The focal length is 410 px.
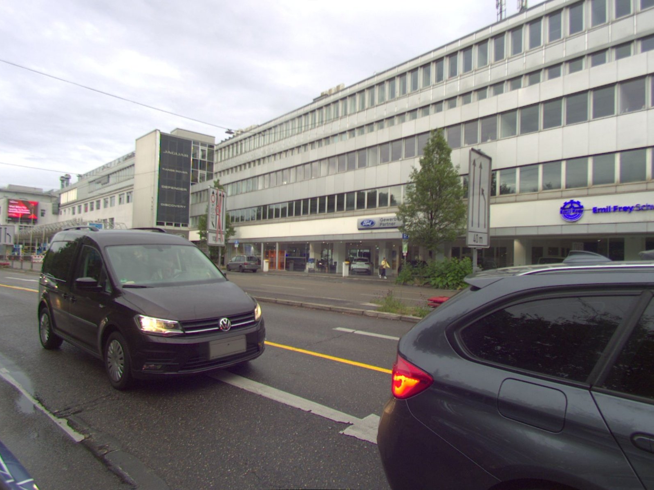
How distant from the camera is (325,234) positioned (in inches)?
1476

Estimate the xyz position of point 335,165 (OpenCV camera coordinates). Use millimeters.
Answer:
(758, -7074, 37211)

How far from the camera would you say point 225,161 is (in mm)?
62307

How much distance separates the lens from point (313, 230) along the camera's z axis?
38.9 m

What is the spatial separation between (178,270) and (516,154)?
78.1 feet

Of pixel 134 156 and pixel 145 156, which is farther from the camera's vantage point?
pixel 134 156

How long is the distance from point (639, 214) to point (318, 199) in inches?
975

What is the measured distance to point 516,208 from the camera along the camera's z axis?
24.6 metres

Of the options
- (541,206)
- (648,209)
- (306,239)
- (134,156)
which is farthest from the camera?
(134,156)

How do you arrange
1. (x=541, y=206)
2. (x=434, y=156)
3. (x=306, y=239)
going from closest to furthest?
(x=541, y=206) < (x=434, y=156) < (x=306, y=239)

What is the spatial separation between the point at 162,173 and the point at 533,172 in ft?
163

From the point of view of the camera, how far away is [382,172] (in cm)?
3266

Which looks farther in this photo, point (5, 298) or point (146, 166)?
point (146, 166)

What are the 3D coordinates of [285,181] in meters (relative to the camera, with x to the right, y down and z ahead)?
(-5.00, -7.41, 48.49)

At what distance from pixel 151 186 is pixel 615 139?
54671 mm

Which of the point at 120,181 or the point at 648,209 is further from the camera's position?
the point at 120,181

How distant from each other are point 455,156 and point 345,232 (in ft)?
37.9

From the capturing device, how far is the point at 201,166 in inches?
2473

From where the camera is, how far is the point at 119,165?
2757 inches

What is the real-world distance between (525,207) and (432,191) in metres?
5.45

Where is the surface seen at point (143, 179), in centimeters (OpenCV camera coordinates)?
(-2777, -957, 6071)

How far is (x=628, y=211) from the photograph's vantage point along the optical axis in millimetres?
20606

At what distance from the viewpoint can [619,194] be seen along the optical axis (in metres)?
20.9
